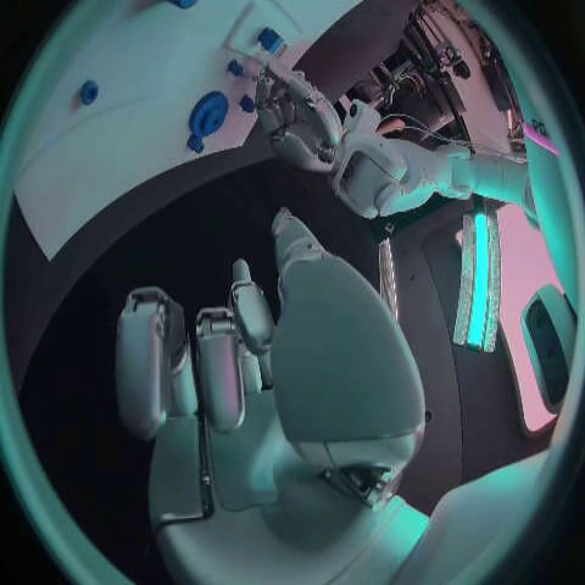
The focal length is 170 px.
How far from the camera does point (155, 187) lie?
0.198m

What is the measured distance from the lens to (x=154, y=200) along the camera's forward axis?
218 millimetres

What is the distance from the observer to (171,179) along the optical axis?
22.3cm

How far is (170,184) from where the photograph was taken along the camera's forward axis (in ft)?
0.753

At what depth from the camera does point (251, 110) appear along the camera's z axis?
203 millimetres

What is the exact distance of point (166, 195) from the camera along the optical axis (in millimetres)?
241
